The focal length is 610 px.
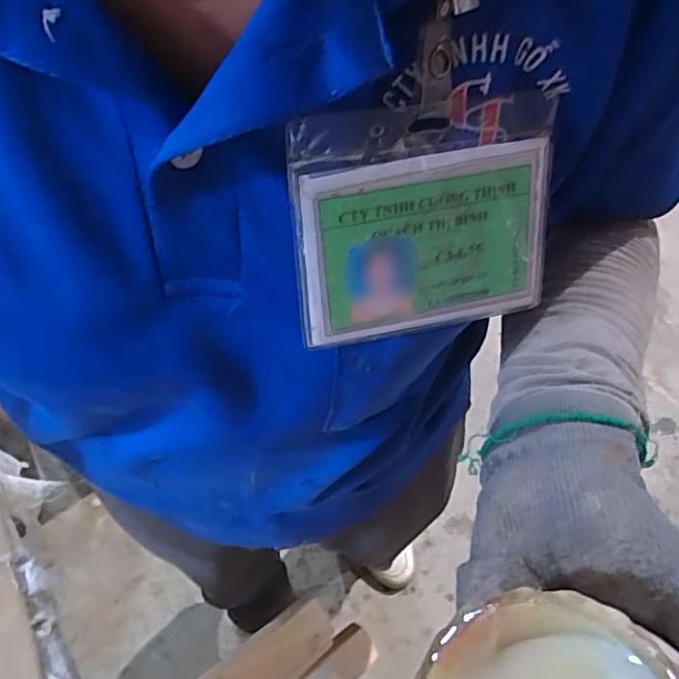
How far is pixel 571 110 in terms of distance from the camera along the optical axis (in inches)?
8.87

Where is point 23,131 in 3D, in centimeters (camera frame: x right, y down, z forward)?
(-9.9, -6.5, 19.2)

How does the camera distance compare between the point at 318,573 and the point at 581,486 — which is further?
the point at 318,573

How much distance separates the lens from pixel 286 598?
1154 millimetres

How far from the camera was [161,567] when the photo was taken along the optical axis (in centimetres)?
123.3

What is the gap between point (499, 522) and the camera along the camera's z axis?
8.86 inches

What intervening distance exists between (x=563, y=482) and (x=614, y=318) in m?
0.10

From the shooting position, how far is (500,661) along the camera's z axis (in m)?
0.19

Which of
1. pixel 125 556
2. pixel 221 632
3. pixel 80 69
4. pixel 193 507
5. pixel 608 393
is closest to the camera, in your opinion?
pixel 80 69

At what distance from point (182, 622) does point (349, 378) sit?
3.617ft

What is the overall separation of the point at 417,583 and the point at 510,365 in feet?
3.33

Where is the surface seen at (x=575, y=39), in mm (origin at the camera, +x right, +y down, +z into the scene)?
(78, -100, 204)

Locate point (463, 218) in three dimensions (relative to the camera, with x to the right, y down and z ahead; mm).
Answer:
(46, -45, 229)

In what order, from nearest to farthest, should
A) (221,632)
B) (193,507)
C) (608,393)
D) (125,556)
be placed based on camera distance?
1. (608,393)
2. (193,507)
3. (221,632)
4. (125,556)

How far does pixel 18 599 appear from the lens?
0.54 metres

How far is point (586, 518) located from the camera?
203 millimetres

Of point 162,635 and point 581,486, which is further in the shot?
point 162,635

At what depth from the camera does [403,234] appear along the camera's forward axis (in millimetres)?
224

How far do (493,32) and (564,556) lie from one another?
17.5 cm

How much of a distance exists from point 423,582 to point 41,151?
1.16m

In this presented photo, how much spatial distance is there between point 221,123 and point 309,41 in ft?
0.12

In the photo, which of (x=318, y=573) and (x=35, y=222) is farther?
(x=318, y=573)

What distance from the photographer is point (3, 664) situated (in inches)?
20.14
